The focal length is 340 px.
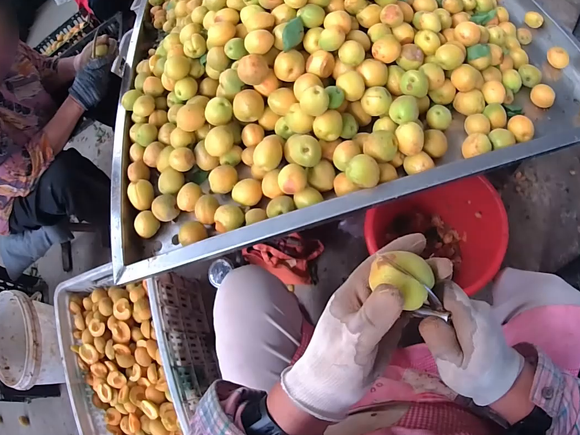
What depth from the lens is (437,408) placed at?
31.7cm

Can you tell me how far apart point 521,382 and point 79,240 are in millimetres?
1333

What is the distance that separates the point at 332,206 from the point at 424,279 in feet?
0.839

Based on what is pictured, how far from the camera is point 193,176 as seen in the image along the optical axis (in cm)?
59.3

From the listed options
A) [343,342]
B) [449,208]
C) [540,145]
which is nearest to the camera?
[343,342]

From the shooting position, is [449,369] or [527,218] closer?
[449,369]

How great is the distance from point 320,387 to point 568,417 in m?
0.242

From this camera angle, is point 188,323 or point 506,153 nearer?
point 506,153

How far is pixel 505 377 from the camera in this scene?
21.5 cm

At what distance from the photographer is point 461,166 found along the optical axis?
44.5 centimetres

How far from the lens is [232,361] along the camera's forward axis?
0.439 meters

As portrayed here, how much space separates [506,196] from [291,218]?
2.408ft

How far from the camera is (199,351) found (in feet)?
2.599

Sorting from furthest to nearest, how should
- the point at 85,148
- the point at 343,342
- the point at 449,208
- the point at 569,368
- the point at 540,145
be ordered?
the point at 85,148, the point at 449,208, the point at 540,145, the point at 569,368, the point at 343,342

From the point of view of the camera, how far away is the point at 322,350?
233 mm

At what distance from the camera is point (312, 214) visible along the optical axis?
466mm

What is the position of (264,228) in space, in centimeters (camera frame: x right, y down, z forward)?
(-3.5, 1.5, 47.0)

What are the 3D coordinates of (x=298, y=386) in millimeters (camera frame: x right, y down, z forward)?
(3, 131, 241)

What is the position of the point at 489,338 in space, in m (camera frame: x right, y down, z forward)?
(0.151, 0.095, 0.215)

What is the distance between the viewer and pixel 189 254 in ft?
1.577

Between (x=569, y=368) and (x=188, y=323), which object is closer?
(x=569, y=368)

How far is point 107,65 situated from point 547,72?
3.297 ft

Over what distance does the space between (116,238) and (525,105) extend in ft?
2.595
